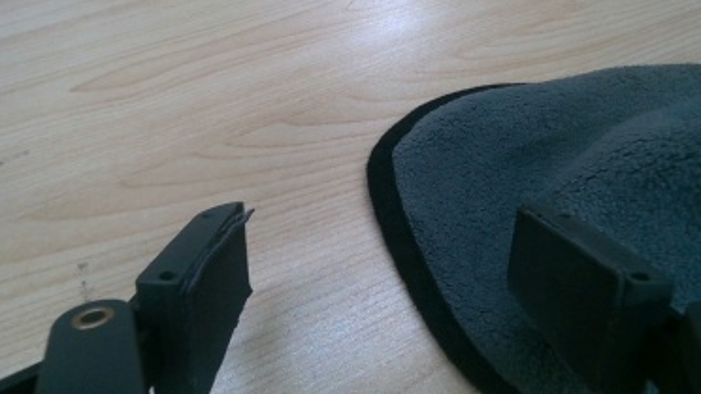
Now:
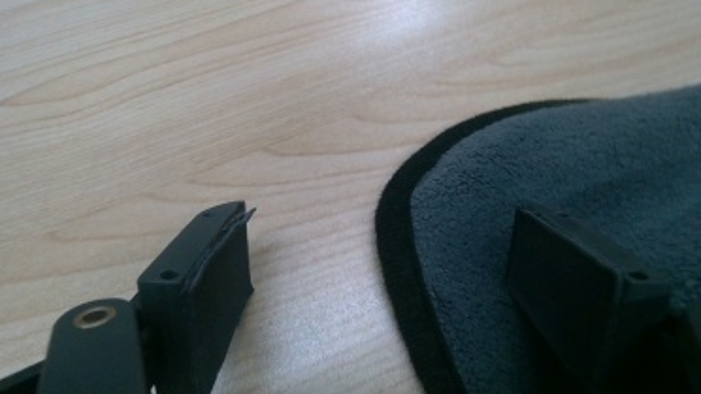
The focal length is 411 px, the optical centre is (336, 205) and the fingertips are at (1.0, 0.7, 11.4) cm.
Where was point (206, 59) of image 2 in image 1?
[233, 55]
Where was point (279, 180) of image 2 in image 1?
[295, 142]
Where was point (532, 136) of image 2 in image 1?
[481, 107]
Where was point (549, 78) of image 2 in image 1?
[502, 67]
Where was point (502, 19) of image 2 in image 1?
[466, 25]
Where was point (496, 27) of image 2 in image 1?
[461, 30]
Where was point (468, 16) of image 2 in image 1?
[439, 22]
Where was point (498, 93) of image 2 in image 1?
[462, 79]
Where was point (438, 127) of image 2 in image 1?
[415, 103]
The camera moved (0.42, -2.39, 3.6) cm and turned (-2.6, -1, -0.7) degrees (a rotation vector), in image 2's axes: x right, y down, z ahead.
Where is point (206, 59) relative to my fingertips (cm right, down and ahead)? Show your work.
Match in image 1: (233, 55)
Lens distortion: small
Without the rotation = (233, 55) rotated by (2.6, 1, 0.7) degrees = (241, 33)
Parallax in x = 241 - 206 = 35 px
Pixels from centre = 241 - 336 = -95 px
Depth = (focal length * move right - pixels from centre * move ahead) / parallax = (411 * 0.42 - (-95) * 3.6) / 35 = (172.62 - (-342)) / 35 = 514.62 / 35 = 14.7 cm
Right of the camera = (x - centre x) * depth / focal length = (206 - 336) * 14.7 / 411 = -4.6 cm
Down from the camera = (y - centre y) * depth / focal length = (59 - 205) * 14.7 / 411 = -5.2 cm
From the fingertips = (right, down, depth) - fingertips = (-4.6, -5.2, 14.7) - (1.0, 0.7, 11.4) = (-5.6, -5.9, 3.3) cm
Would the fingertips close on that exact spot? no
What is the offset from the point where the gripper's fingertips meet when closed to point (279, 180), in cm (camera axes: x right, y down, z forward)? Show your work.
Match in image 1: (295, 142)
Lens distortion: small
Without the rotation = (295, 142) rotated by (2.6, 1, 0.7) degrees = (303, 122)
Parallax in y = 122 - 180 = -58 px
Pixels from centre = 122 - 205 = -83 px
Depth = (focal length * move down - pixels from centre * move ahead) / parallax = (411 * (-2.39) - (-83) * 3.6) / (-58) = (-982.29 - (-298.8)) / (-58) = -683.49 / (-58) = 11.8 cm
Right of the camera = (x - centre x) * depth / focal length = (279 - 336) * 11.8 / 411 = -1.6 cm
Down from the camera = (y - centre y) * depth / focal length = (180 - 205) * 11.8 / 411 = -0.7 cm
From the fingertips = (right, down, depth) - fingertips = (-1.6, -0.7, 11.8) - (1.0, 0.7, 11.4) = (-2.6, -1.4, 0.4) cm
Would the fingertips close on that exact spot? maybe
